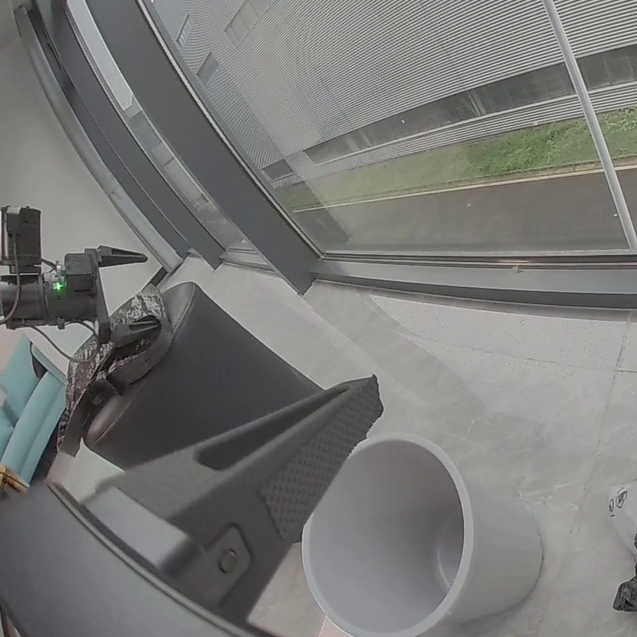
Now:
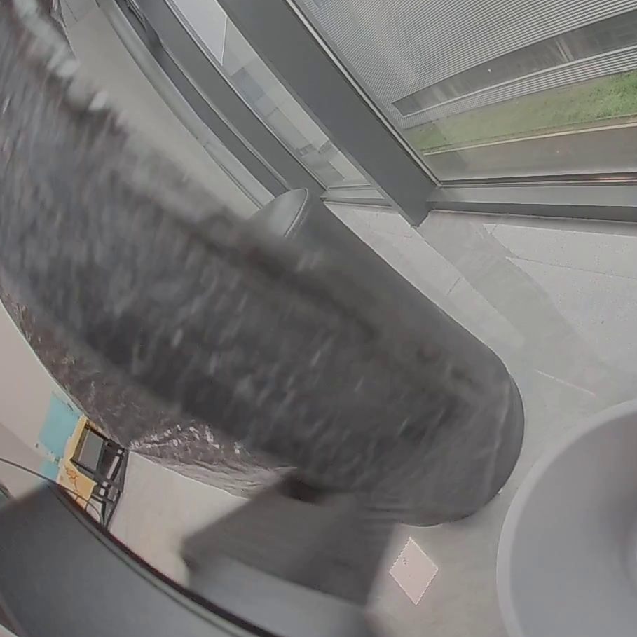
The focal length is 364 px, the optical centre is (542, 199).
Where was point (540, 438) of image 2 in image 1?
hidden
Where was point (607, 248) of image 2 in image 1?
[442, 320]
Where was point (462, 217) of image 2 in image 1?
[339, 288]
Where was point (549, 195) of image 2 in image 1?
[403, 273]
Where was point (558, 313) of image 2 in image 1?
[400, 374]
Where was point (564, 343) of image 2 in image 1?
[402, 399]
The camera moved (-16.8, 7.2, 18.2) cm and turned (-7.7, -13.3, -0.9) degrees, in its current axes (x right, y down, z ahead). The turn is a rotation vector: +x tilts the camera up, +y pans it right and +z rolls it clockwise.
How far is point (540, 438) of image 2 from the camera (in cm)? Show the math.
Same point in image 1: hidden, so can't triangulate
Estimated depth ≈ 48.5 cm
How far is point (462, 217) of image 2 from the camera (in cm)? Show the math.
Same point in image 1: (339, 288)
Lens distortion: too large to triangulate
Estimated depth ≈ 108.0 cm
